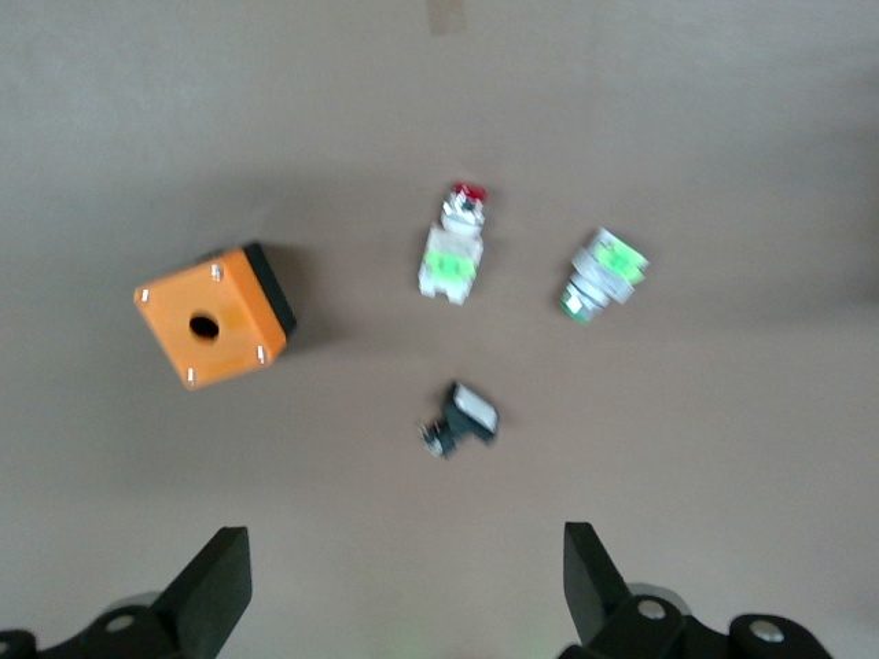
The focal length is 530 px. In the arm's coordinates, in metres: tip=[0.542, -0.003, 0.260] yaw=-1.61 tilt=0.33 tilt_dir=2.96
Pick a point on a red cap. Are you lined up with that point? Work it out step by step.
Red cap: at (470, 192)
Going straight down, the gripper lands at: (445, 282)
Error right in the picture: about 0.019 m
Error up in the picture: about 0.064 m
Picture right, in the arm's axes = (cos(yaw), sin(yaw)) = (cos(-1.61), sin(-1.61)) = (-0.039, -0.999)
Picture up, in the arm's axes = (-sin(yaw), cos(yaw)) = (0.999, -0.039)
Move = error right * picture right + error up * picture up = 0.019 * (-0.039, -0.999) + 0.064 * (0.999, -0.039) = (0.063, -0.021) m
New position = tip + move = (0.542, -0.003) + (0.063, -0.021) = (0.605, -0.024) m
Distance to move = sqrt(0.063^2 + (-0.021)^2) = 0.066 m
Lined up (within 0.02 m)? 0.066 >= 0.02, so no
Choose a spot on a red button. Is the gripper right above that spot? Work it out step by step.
Red button: at (452, 247)
Going straight down, the gripper lands at: (445, 282)
Error right in the picture: about 0.006 m
Error up in the picture: about 0.027 m
Picture right, in the arm's axes = (cos(yaw), sin(yaw)) = (cos(-1.61), sin(-1.61)) = (-0.039, -0.999)
Picture up, in the arm's axes = (-sin(yaw), cos(yaw)) = (0.999, -0.039)
Move = error right * picture right + error up * picture up = 0.006 * (-0.039, -0.999) + 0.027 * (0.999, -0.039) = (0.027, -0.007) m
New position = tip + move = (0.542, -0.003) + (0.027, -0.007) = (0.569, -0.010) m
Distance to move = sqrt(0.027^2 + (-0.007)^2) = 0.028 m
Lined up (within 0.02 m)? 0.028 >= 0.02, so no
